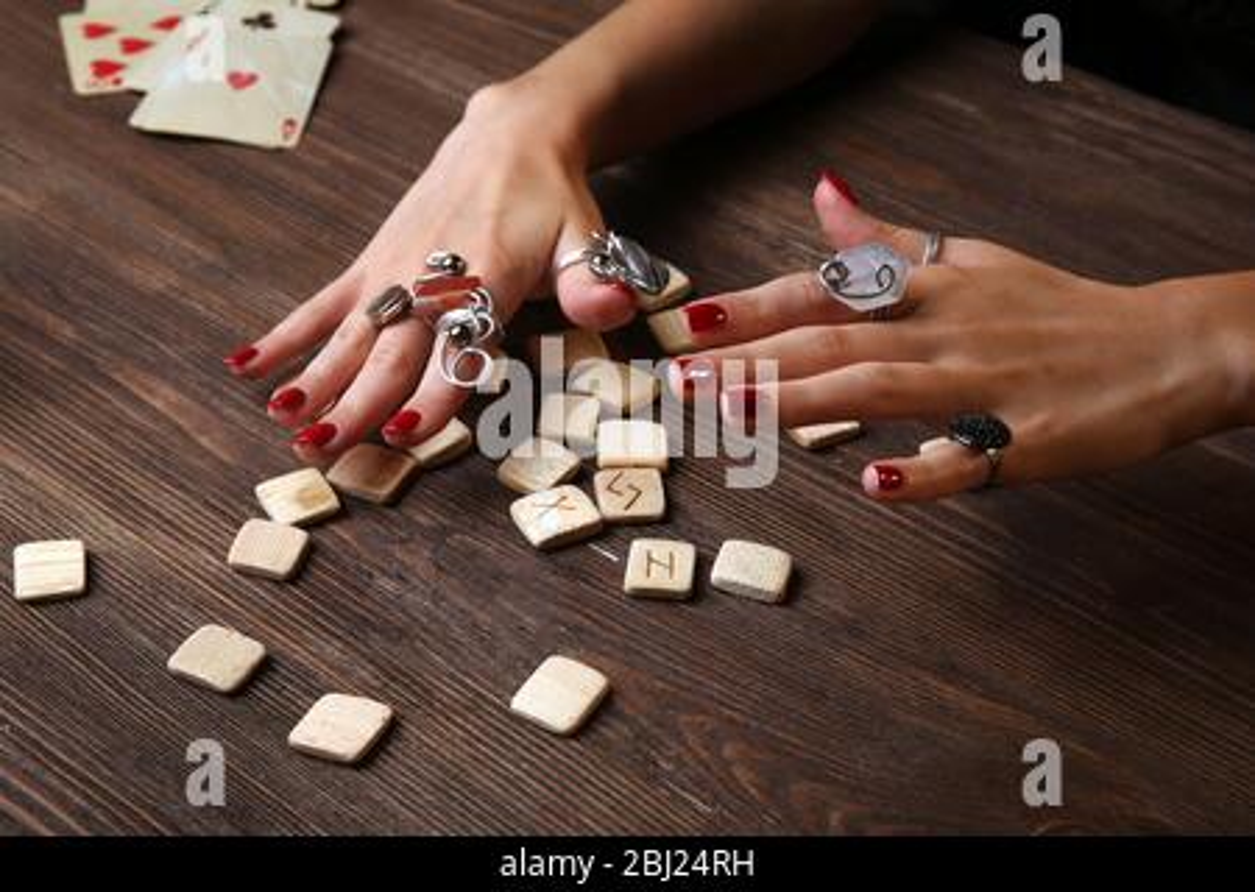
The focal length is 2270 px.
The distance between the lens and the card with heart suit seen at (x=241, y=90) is ninety-one centimetres.
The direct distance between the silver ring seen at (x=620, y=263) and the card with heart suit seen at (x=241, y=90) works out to twenty-one centimetres.
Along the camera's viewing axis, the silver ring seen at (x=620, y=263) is seventy-nine centimetres out.
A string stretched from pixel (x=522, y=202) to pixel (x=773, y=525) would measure sixteen centimetres.
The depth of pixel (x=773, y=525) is seventy-four centimetres.
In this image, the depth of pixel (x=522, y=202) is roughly eighty-one centimetres.
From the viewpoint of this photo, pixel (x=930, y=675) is seventy centimetres away.
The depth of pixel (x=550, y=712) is sixty-eight centimetres.
